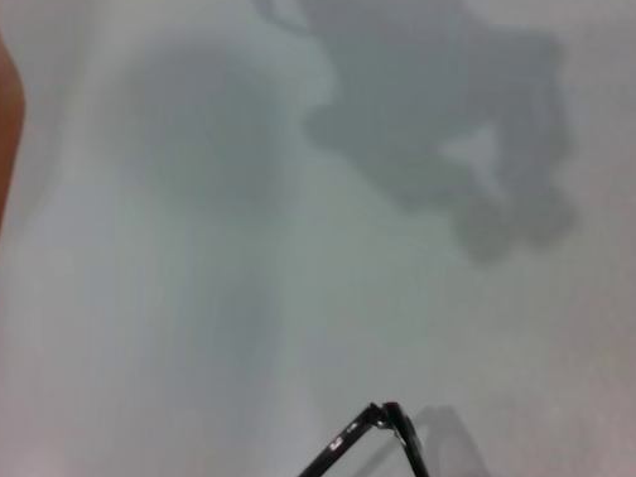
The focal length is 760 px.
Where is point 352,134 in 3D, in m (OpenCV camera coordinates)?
(0.012, -0.035, 0.255)

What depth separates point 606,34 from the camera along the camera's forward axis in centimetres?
25.8

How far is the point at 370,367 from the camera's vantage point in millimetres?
227

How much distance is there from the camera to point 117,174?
261mm

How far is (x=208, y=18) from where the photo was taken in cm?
27.9

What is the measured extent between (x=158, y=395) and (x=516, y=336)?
10.9 cm

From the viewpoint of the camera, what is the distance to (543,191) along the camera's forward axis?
0.24m

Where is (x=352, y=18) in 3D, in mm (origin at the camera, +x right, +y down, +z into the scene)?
(12, -78, 271)

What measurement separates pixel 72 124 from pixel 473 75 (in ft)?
0.46

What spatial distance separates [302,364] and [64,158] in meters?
0.11

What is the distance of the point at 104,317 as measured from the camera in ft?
0.80

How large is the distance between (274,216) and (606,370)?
0.11 m

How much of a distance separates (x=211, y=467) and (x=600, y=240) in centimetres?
13.5

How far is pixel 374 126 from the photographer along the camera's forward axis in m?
0.26

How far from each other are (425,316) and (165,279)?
3.28 inches

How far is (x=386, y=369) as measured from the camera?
0.23 m

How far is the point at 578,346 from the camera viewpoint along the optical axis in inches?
8.80

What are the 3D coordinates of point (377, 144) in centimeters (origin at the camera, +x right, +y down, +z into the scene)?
(2.0, -3.1, 25.3)
